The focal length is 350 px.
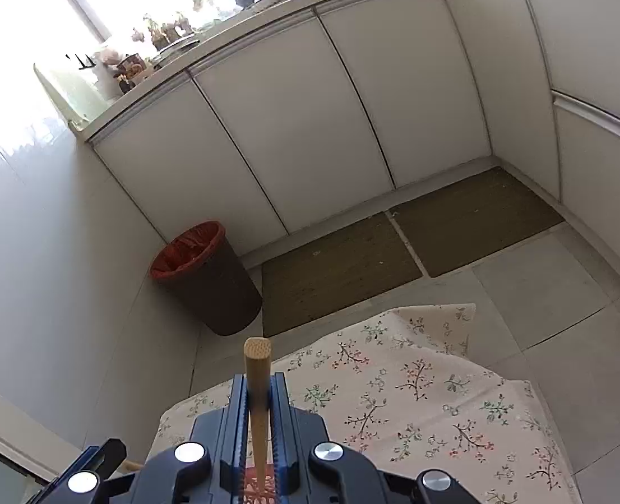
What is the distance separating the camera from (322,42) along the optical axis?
0.867 m

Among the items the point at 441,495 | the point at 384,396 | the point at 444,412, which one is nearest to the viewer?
the point at 441,495

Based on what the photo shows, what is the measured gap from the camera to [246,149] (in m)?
1.025

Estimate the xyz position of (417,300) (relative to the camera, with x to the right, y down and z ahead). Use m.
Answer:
(0.285, 0.120, 0.875)

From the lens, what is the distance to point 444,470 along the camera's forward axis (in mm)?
316

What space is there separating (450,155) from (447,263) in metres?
0.421

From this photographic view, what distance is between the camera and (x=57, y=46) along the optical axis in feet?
2.909

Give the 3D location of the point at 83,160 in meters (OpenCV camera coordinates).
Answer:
(-0.676, -0.311, 0.872)

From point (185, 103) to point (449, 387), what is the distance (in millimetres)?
969

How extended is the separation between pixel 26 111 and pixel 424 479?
111.0 centimetres

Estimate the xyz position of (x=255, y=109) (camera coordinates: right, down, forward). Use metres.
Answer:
(-0.148, -0.428, 0.957)

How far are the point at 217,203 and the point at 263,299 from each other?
358mm

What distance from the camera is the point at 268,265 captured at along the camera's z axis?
128.3cm

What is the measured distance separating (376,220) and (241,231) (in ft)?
1.574

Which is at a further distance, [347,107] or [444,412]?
[347,107]

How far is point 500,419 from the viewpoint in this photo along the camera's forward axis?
33.3 cm

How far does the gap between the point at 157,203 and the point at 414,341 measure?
3.126ft

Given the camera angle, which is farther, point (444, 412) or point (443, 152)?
point (443, 152)

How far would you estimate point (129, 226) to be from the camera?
999mm

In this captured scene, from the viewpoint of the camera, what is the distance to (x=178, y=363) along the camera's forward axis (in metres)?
0.950

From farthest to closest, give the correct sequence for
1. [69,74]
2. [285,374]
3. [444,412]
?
[69,74]
[285,374]
[444,412]

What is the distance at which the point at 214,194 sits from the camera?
3.596 ft

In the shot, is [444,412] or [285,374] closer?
[444,412]
